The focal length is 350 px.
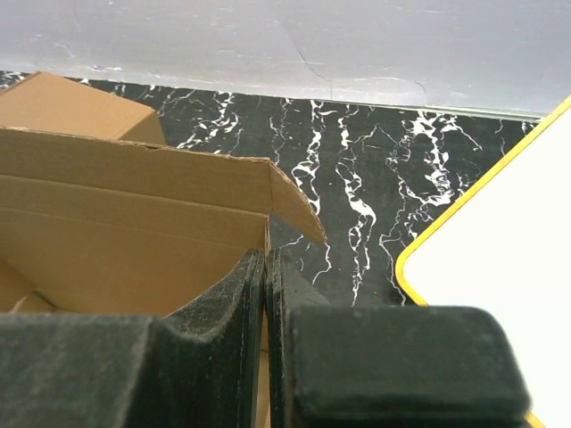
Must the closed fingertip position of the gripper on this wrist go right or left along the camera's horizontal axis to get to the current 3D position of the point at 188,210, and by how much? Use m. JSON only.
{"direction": "left", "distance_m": 0.036}

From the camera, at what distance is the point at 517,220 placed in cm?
23.7

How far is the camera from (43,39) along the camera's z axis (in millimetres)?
496

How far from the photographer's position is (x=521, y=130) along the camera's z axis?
16.49 inches

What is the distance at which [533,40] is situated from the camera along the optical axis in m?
0.39

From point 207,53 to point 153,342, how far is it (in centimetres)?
50.0

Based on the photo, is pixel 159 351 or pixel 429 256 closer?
pixel 159 351

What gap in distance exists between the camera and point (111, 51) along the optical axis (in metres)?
0.49

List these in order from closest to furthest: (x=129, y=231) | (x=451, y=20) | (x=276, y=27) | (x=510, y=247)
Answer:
1. (x=129, y=231)
2. (x=510, y=247)
3. (x=451, y=20)
4. (x=276, y=27)

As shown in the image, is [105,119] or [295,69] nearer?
[105,119]

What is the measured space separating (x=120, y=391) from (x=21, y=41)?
2.165 ft

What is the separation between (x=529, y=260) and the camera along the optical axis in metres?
0.23

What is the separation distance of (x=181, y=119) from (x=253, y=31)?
0.14 metres

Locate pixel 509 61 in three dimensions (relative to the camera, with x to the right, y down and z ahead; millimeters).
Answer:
(265, -185, 412)

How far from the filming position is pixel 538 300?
0.22 meters

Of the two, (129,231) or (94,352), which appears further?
(129,231)

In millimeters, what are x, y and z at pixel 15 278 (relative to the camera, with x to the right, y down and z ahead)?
(-189, 43, 242)

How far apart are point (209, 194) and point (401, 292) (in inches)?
8.06

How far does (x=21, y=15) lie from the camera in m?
0.48

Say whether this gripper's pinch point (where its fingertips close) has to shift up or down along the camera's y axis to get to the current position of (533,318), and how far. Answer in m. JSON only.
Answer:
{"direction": "down", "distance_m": 0.048}

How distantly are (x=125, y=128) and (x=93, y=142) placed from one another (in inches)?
9.06

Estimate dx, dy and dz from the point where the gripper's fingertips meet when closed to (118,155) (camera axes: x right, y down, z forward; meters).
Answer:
(-0.061, -0.042, -0.005)

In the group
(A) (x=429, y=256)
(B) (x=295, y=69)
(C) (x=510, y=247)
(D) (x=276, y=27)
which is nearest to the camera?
(C) (x=510, y=247)

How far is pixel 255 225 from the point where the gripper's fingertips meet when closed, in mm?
16

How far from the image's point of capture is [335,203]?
35.3cm

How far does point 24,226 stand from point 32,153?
6.4cm

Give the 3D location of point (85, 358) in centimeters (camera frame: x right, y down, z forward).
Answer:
(-1.8, 1.2, 3.0)
